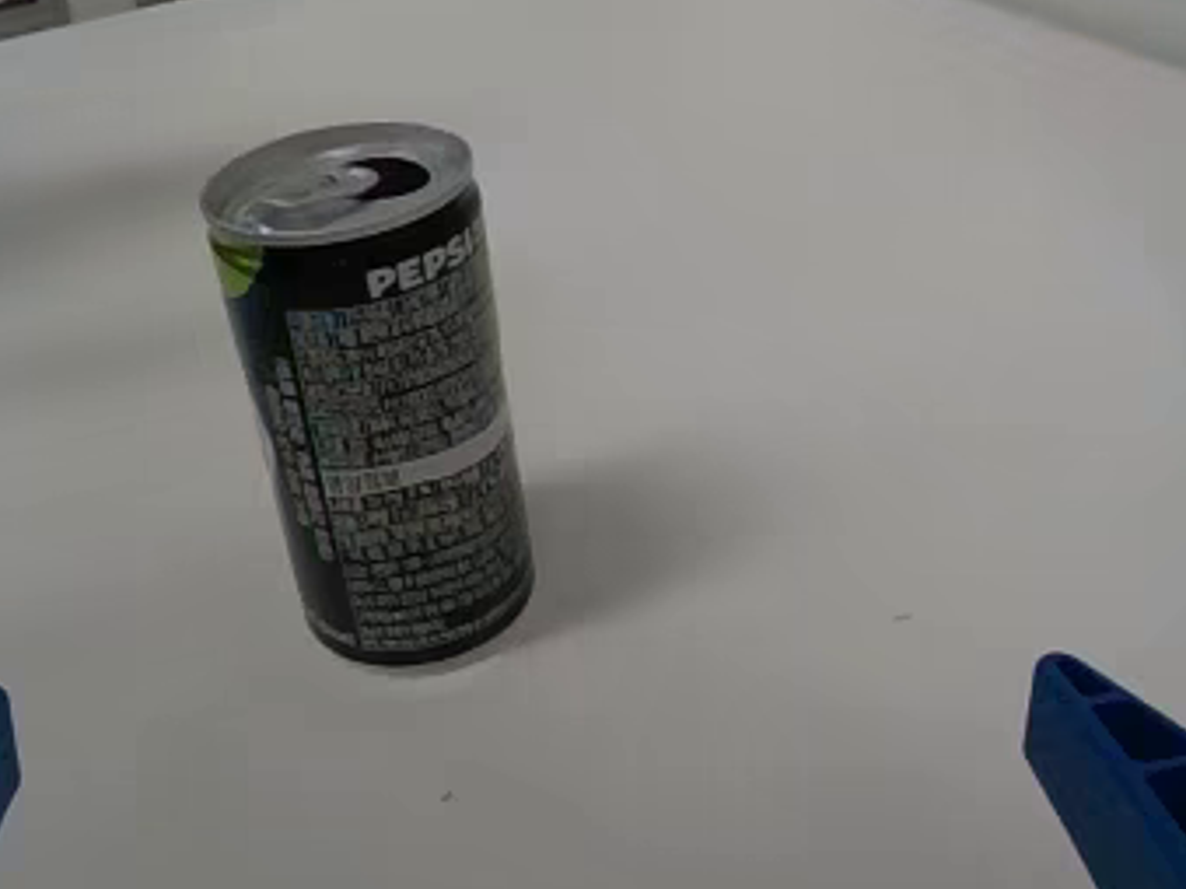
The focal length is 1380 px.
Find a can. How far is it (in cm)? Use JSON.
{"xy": [376, 390], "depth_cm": 25.7}
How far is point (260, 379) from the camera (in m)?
0.264
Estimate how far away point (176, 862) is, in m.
0.253
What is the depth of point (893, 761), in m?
0.254
